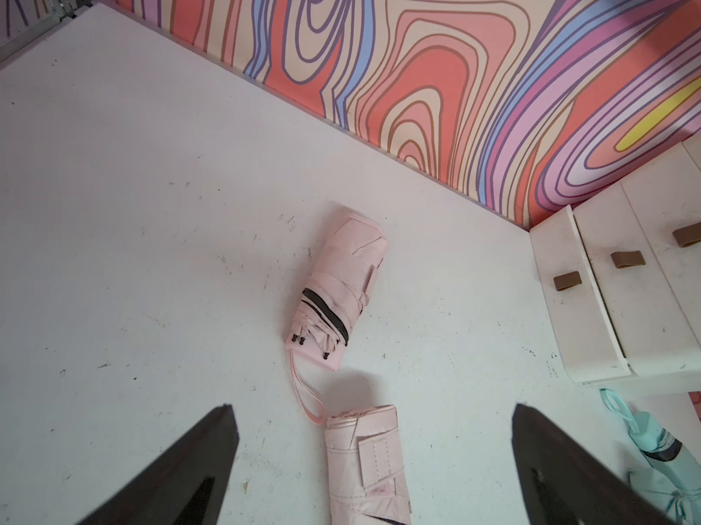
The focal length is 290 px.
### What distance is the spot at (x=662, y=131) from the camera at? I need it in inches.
15.7 inches.

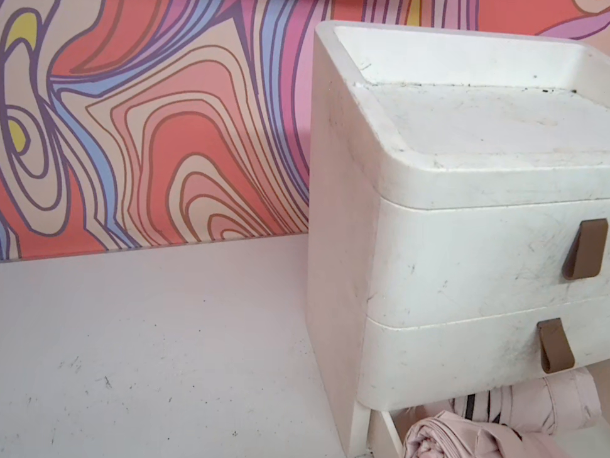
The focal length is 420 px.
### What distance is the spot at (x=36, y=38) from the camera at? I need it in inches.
20.0 inches.

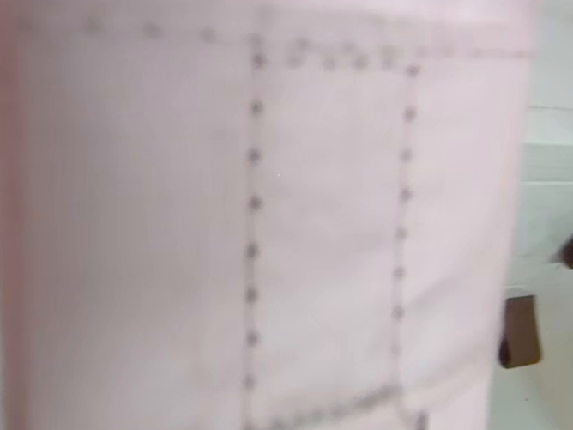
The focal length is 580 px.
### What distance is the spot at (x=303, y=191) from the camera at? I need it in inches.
1.9 inches.

